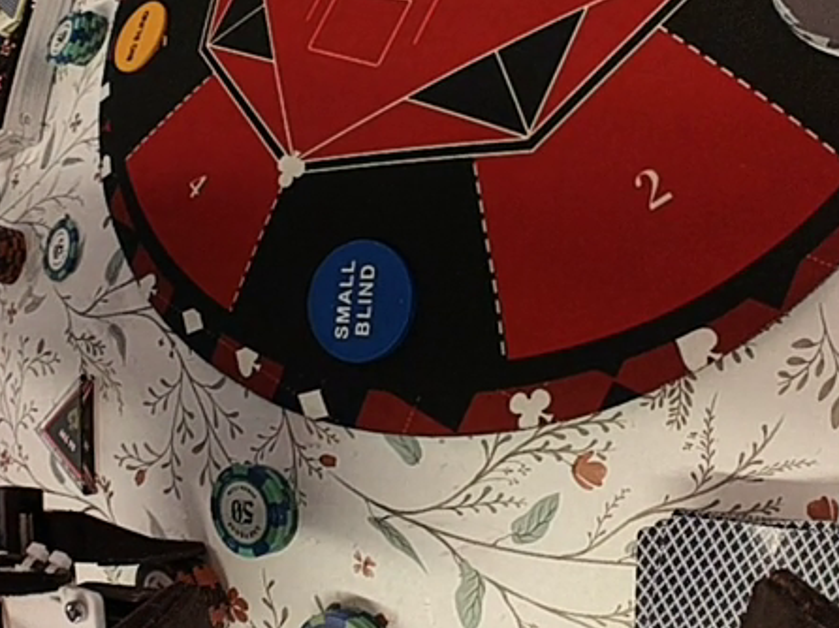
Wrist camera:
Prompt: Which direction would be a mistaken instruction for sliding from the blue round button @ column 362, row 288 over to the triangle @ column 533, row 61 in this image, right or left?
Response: Left.

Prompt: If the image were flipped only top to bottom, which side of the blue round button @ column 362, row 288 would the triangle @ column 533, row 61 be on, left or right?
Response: Right.

